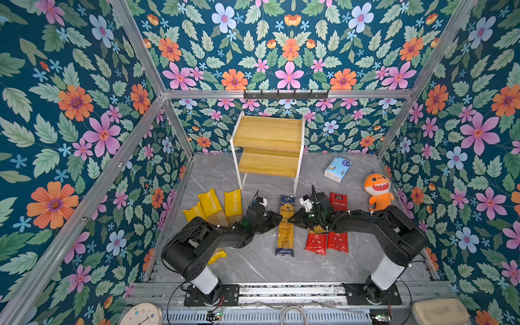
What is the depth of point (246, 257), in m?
0.857
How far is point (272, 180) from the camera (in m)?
1.105
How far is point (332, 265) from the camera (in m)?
0.831
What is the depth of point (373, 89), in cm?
94.4
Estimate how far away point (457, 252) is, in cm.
75.7
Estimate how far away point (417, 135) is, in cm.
94.8
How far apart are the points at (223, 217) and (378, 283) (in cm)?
66.5
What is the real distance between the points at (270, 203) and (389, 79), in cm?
81.3
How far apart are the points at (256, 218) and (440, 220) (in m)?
0.775
